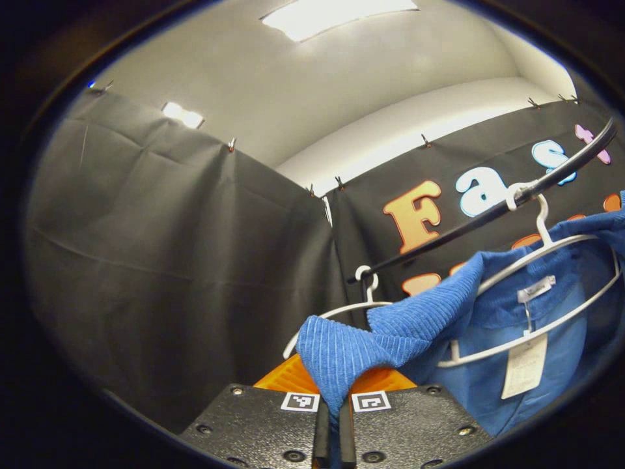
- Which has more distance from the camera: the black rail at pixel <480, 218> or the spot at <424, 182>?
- The spot at <424, 182>
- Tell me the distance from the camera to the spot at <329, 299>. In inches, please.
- 32.2 inches
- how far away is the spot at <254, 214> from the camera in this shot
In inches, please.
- 29.0 inches
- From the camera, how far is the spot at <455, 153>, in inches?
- 27.5 inches
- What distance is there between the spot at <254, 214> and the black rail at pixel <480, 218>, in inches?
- 27.0 inches
